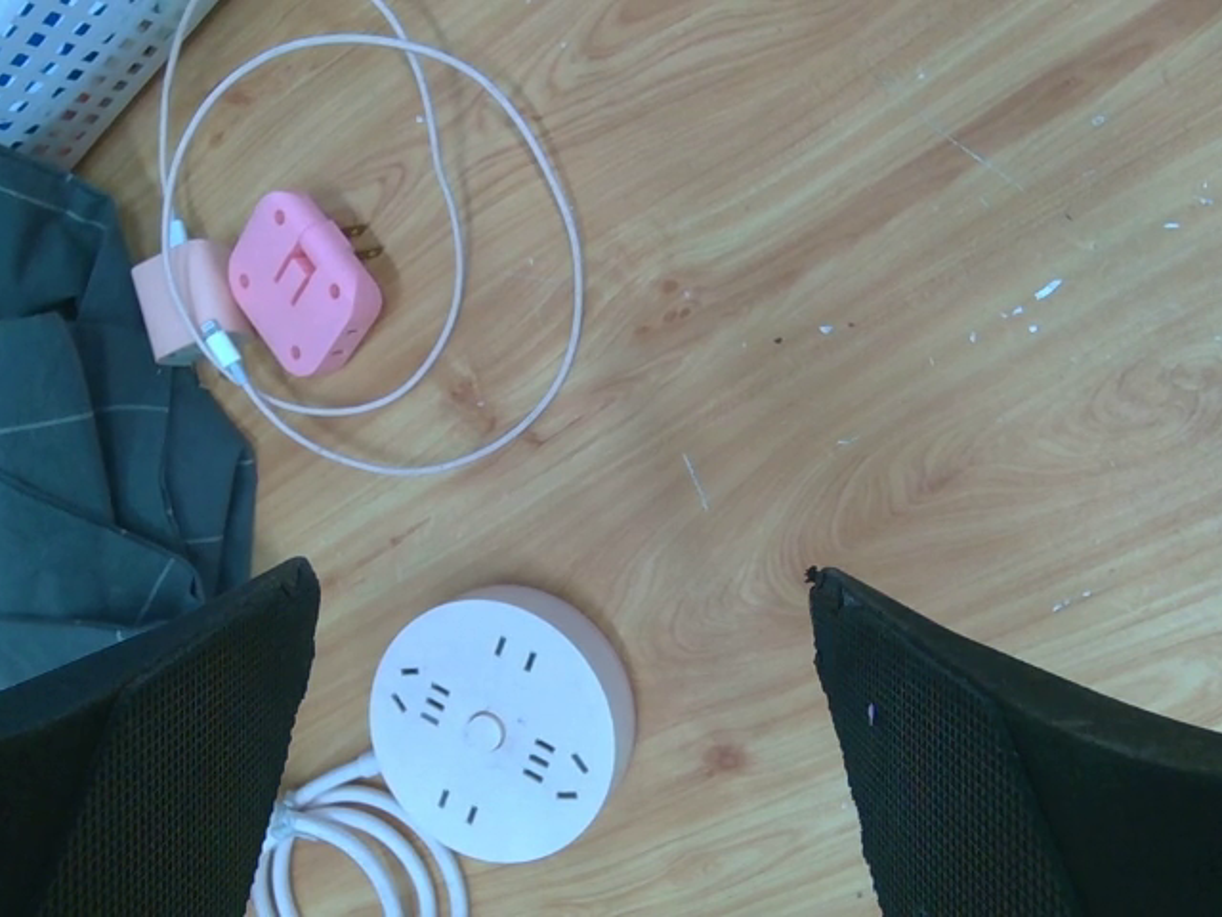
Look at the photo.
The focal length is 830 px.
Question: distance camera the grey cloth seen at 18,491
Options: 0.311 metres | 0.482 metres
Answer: 0.311 metres

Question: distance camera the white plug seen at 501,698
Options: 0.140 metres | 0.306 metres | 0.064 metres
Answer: 0.306 metres

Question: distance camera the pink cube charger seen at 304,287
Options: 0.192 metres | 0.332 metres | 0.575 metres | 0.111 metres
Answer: 0.332 metres

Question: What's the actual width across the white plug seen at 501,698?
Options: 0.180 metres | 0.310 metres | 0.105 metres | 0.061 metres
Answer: 0.105 metres

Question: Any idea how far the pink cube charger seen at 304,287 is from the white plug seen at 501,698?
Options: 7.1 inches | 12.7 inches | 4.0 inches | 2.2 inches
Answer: 7.1 inches

